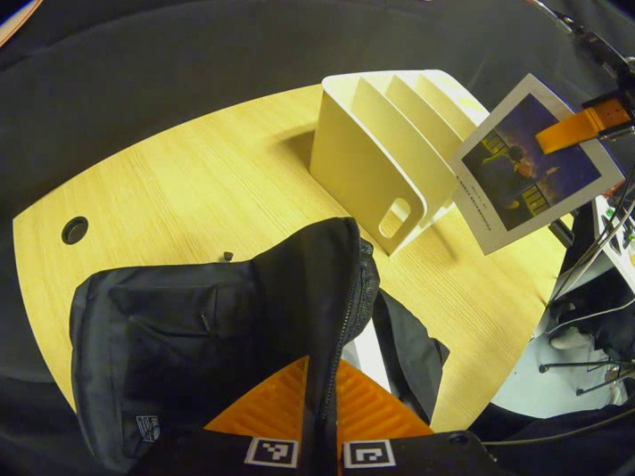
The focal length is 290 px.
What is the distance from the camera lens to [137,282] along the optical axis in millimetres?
281

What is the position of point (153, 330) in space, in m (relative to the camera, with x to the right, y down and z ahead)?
(-0.186, 0.115, 0.269)

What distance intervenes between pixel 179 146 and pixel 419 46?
646 mm

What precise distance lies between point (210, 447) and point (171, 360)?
0.253 m

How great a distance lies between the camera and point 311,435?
0.073 metres

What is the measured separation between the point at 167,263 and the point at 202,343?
0.145 meters

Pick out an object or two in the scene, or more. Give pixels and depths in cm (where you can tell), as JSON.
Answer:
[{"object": "book", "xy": [525, 165], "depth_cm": 24.3}, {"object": "table", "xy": [177, 184], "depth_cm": 42.4}, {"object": "black schoolbag", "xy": [169, 326], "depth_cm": 27.5}, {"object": "white bookshelf", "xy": [386, 147]}]

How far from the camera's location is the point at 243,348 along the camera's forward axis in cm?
28.6

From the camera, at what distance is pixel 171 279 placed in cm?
29.8

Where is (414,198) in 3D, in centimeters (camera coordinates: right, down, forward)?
(11.3, -5.4, 31.9)

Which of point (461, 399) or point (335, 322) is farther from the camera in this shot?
point (461, 399)

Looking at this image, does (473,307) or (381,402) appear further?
(473,307)

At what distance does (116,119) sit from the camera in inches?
14.09

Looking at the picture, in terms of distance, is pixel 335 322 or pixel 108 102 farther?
pixel 108 102

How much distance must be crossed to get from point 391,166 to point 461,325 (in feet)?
0.954

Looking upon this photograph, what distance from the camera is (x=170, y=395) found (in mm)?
233

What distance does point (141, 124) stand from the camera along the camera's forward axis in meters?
0.416

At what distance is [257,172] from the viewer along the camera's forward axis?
0.465 m
